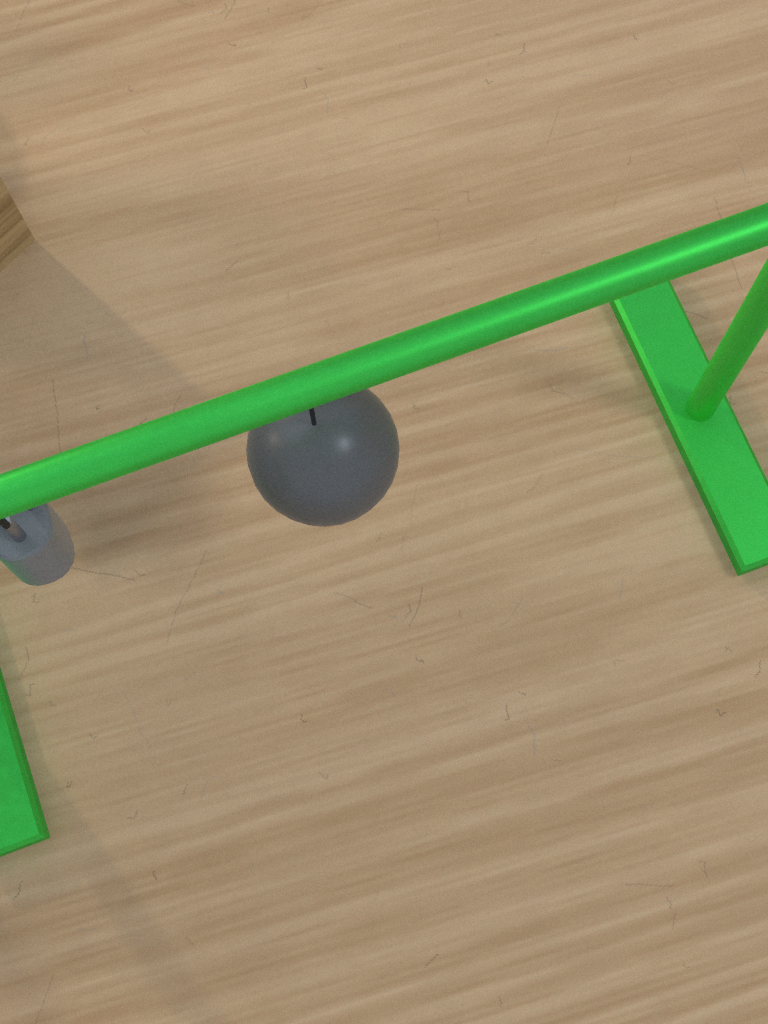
the plug @ (x=37, y=546) camera distance = 45.7 cm.
the spot at pixel (x=688, y=495) farther than the ball @ (x=326, y=460) by = 16.6 cm.
the spot at pixel (x=273, y=434) distance from lens = 46.4 cm.
